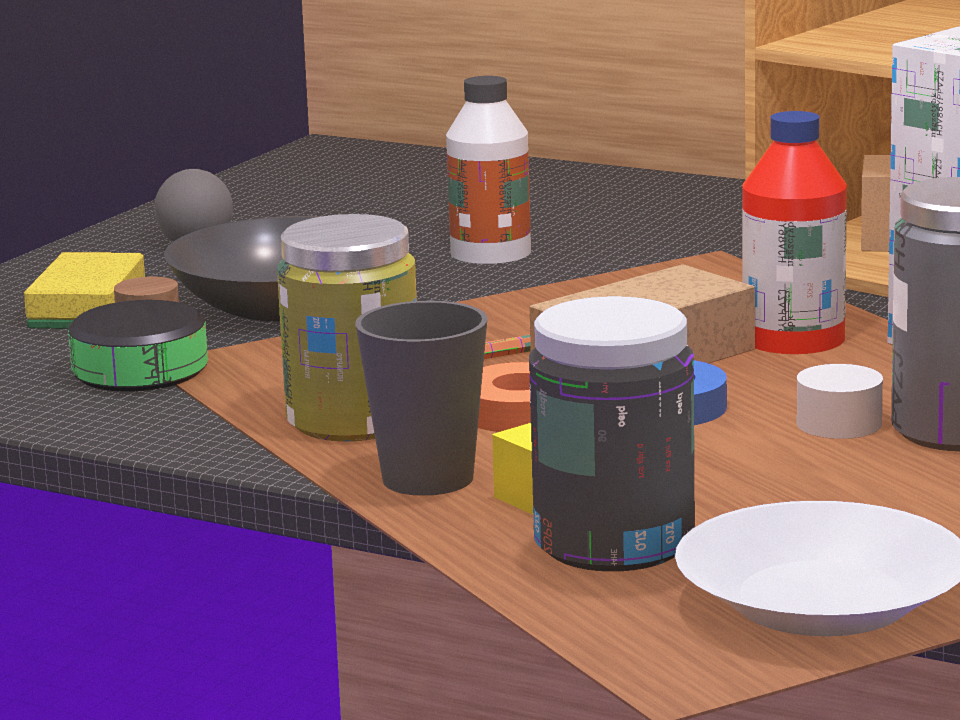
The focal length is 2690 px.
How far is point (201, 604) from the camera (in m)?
3.582
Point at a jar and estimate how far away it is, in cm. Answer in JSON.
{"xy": [612, 433], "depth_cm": 133.1}
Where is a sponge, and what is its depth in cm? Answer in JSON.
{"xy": [77, 286], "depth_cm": 178.0}
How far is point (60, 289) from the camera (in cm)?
177.5
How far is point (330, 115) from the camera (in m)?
2.275
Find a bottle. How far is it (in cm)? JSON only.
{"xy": [488, 177], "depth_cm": 187.2}
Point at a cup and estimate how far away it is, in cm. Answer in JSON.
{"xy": [424, 392], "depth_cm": 144.2}
